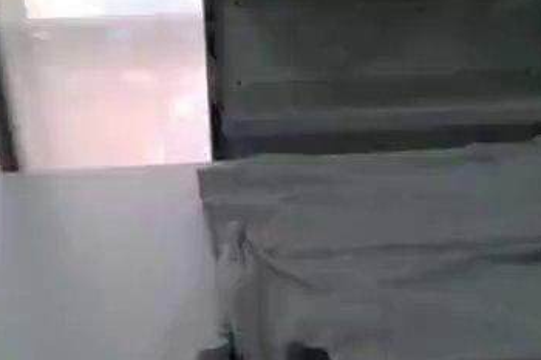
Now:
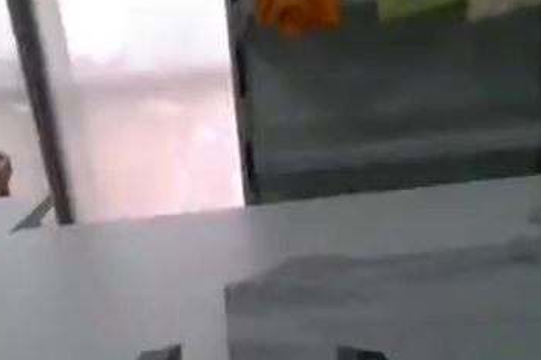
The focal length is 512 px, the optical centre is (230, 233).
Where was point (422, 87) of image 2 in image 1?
[416, 52]
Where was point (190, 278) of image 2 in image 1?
[97, 253]
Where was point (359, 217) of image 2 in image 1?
[346, 180]
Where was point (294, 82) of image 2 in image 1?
[274, 37]
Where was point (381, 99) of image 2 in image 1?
[369, 63]
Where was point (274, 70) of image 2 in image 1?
[252, 21]
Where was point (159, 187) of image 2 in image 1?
[119, 150]
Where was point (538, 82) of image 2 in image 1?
out of view
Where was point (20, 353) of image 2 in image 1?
out of view
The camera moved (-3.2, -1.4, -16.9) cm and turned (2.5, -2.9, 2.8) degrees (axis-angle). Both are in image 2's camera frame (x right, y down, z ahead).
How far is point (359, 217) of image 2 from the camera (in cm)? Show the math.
In image 1: (346, 180)
Lens distortion: small
With the camera's turn undone = (346, 180) rotated by (-2.5, 2.9, -2.8) degrees = (371, 196)
Disparity in y = 196 − 217 = -21 px
Pixels from centre = 196 − 233 = -37 px
Depth = (focal length × move down − pixels from centre × move ahead) / disparity = (512 × (-1.4) − (-37) × (-16.9)) / (-21) = (-716.8 − 625.3) / (-21) = -1342.1 / (-21) = 63.9 cm
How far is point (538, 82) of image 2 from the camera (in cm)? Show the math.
In image 1: out of view, so can't triangulate
Estimated depth ≈ 151.9 cm
